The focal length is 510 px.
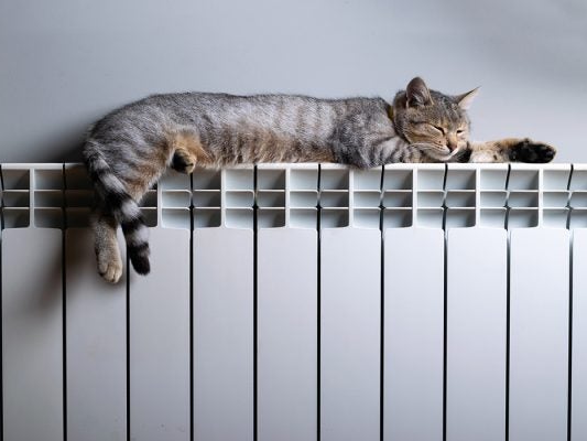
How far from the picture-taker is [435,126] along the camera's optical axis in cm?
104

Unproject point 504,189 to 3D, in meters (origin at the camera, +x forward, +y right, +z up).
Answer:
(0.94, 0.39, 0.06)

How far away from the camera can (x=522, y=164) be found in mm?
930

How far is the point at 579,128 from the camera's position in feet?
3.71

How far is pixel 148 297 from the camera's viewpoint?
0.90 metres

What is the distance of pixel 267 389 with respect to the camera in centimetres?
91

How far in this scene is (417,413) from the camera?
0.92 metres

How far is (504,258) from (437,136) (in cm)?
28

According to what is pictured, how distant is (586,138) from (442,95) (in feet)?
1.16

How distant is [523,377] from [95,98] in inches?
39.9

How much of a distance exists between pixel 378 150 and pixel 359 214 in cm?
13

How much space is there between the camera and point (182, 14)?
3.61ft

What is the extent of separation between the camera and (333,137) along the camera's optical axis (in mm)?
1020

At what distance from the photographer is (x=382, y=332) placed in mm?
923

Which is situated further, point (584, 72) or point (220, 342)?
point (584, 72)

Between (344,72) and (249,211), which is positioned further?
(344,72)

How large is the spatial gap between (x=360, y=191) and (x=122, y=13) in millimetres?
650

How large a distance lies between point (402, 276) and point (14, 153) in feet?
2.76

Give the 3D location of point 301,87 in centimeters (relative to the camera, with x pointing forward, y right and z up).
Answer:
(112, 2, 29)

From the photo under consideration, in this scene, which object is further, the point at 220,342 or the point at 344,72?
the point at 344,72

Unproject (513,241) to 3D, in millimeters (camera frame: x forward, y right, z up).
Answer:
(930, 399, -39)
